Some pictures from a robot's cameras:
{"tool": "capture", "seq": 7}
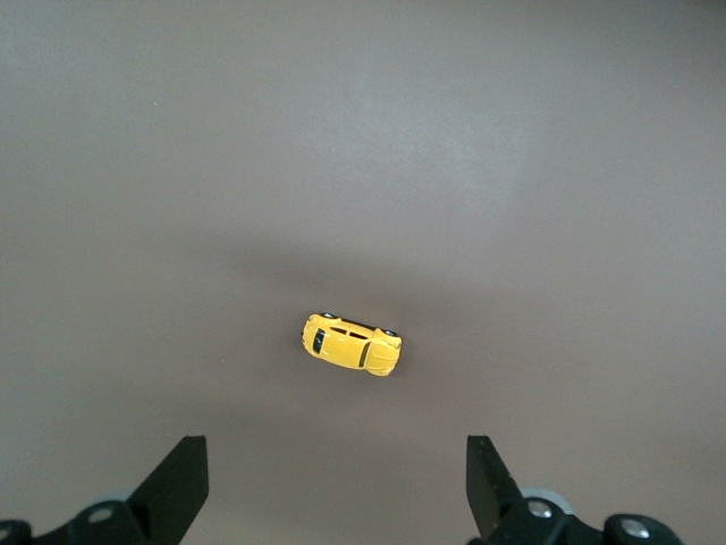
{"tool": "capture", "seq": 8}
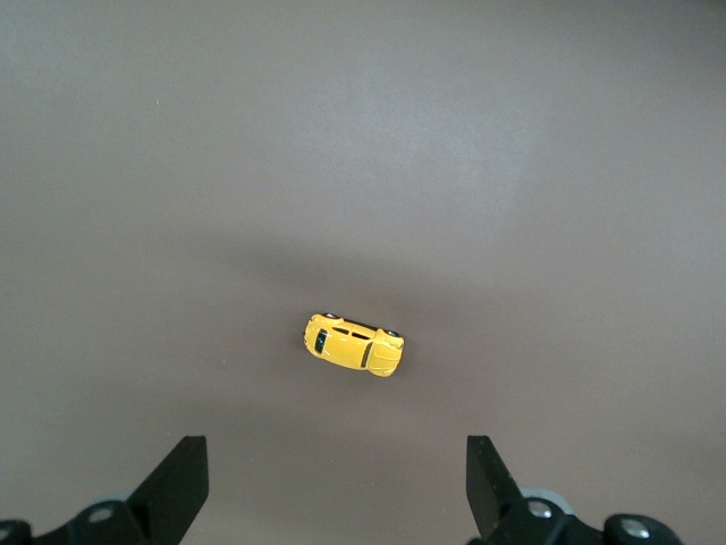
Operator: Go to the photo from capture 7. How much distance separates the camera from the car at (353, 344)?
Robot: 45.2cm
